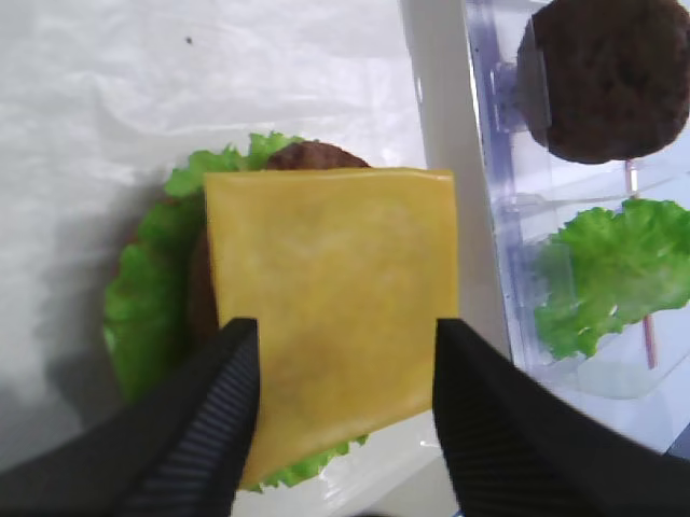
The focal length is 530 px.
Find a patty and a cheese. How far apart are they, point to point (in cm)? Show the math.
Patty: pixel (303, 155), depth ≈ 15.9 cm
Cheese: pixel (341, 257), depth ≈ 15.9 cm
Offset in the image plane ≈ 3.3 cm
Depth offset = 15.9 − 15.9 = 0.0 cm
Total distance = √(offset in the image plane² + depth offset²) = √(3.3² + 0.0²) = 3.3 cm
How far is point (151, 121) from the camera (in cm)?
17.0
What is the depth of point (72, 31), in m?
0.156
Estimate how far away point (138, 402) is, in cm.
8.1
